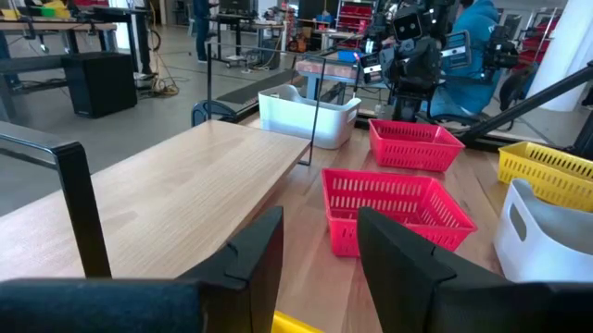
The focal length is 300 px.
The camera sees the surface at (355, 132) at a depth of 70 cm.
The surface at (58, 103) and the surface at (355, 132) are 321 cm apart.
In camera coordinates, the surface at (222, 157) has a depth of 42 cm.
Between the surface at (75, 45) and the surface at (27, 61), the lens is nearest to the surface at (27, 61).
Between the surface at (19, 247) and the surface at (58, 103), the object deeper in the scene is the surface at (58, 103).
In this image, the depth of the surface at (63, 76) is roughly 300 cm.
